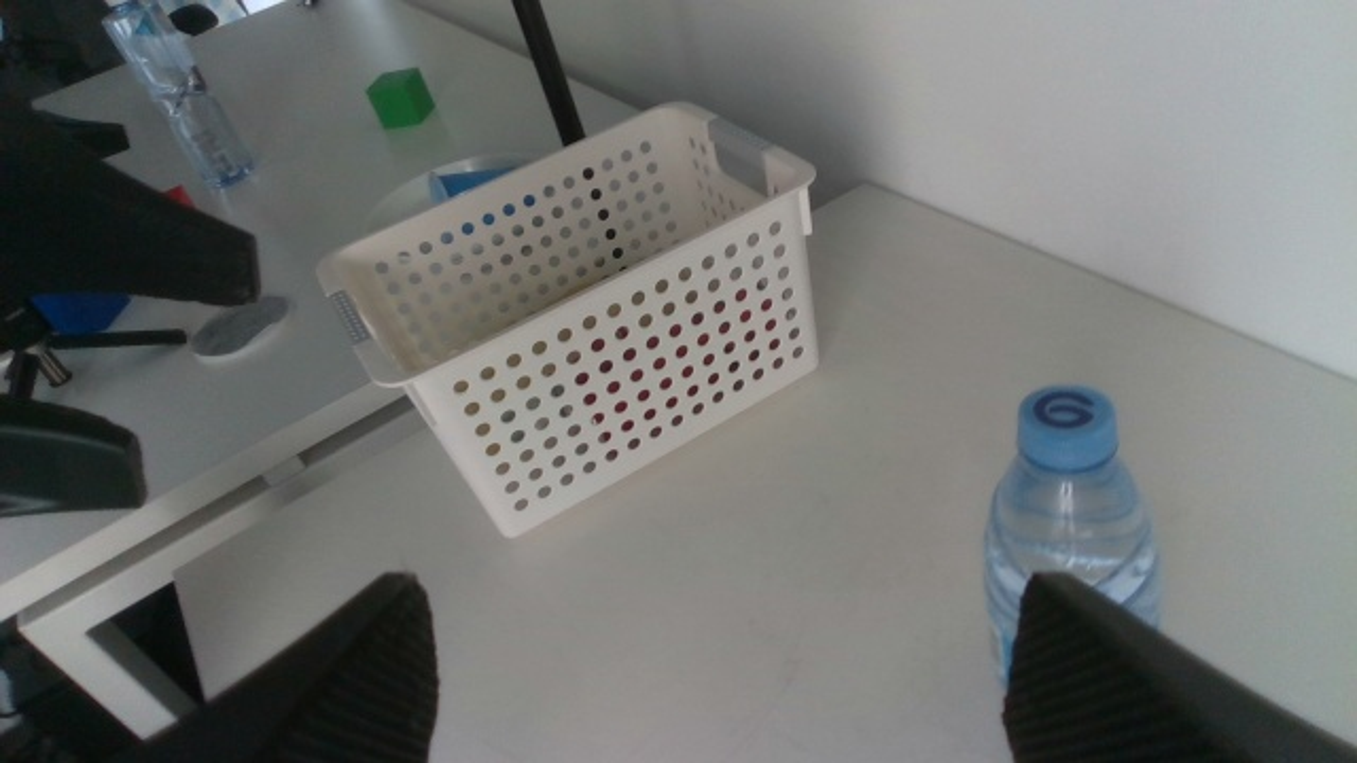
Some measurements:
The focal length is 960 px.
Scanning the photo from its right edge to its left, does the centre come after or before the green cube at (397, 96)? Before
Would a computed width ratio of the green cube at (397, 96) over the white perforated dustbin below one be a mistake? No
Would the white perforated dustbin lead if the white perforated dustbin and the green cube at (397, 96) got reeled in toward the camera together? Yes
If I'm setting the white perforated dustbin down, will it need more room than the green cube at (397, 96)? Yes
